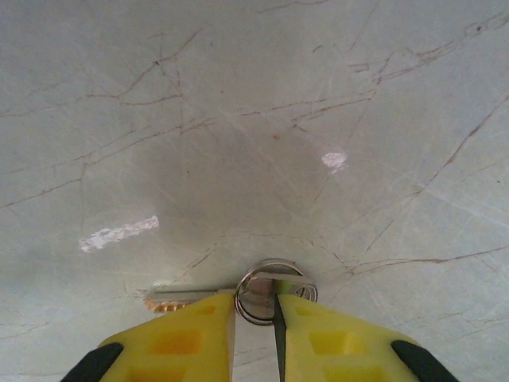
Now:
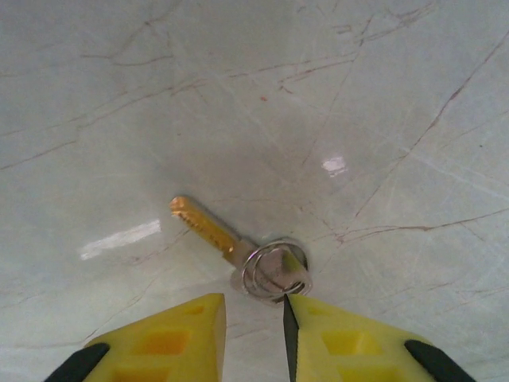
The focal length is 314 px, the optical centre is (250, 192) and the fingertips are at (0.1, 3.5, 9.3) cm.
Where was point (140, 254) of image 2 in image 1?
[147, 287]
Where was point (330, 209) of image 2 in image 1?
[341, 243]
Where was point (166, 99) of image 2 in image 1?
[175, 137]
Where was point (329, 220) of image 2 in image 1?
[340, 253]
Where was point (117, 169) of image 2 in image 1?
[124, 206]
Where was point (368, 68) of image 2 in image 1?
[385, 106]
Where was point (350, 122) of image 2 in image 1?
[365, 160]
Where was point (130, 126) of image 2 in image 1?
[138, 163]
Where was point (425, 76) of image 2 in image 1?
[444, 113]
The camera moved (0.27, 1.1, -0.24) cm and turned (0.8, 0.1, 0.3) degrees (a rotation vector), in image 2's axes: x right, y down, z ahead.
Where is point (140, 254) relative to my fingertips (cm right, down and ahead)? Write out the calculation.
Same point in image 1: (147, 287)
Lens distortion: small
With the camera's turn undone = (147, 287) rotated by (-0.8, -0.1, -0.3) degrees = (146, 292)
Disparity in y = 292 - 254 = 38 px
Pixels from centre = 292 - 192 = 100 px
Depth = (focal length × move down - pixels from centre × move ahead) / disparity = (314 × 1.1 - 100 × (-0.24)) / 38 = (345.4 - (-24)) / 38 = 369.4 / 38 = 9.7 cm
Right of the camera = (x - centre x) × depth / focal length = (140 - 250) × 9.7 / 314 = -3.4 cm
Down from the camera = (y - centre y) × depth / focal length = (254 - 192) × 9.7 / 314 = 1.9 cm
From the fingertips = (right, down, depth) - fingertips = (-3.4, 1.9, 9.7) - (0.1, 3.5, 9.3) = (-3.5, -1.6, 0.4) cm
Between the fingers? maybe
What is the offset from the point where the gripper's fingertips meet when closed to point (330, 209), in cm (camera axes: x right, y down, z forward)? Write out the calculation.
Same point in image 1: (341, 243)
Lens distortion: small
With the camera's turn undone = (341, 243) rotated by (-0.8, -0.1, -0.3) degrees = (341, 247)
Disparity in y = 247 - 209 = 38 px
Pixels from centre = 247 - 192 = 55 px
Depth = (focal length × move down - pixels from centre × move ahead) / disparity = (314 × 1.1 - 55 × (-0.24)) / 38 = (345.4 - (-13.2)) / 38 = 358.6 / 38 = 9.4 cm
Right of the camera = (x - centre x) × depth / focal length = (330 - 250) × 9.4 / 314 = 2.4 cm
Down from the camera = (y - centre y) × depth / focal length = (209 - 192) × 9.4 / 314 = 0.5 cm
From the fingertips = (right, down, depth) - fingertips = (2.4, 0.5, 9.4) - (0.1, 3.5, 9.3) = (2.3, -3.0, 0.1) cm
Between the fingers? no
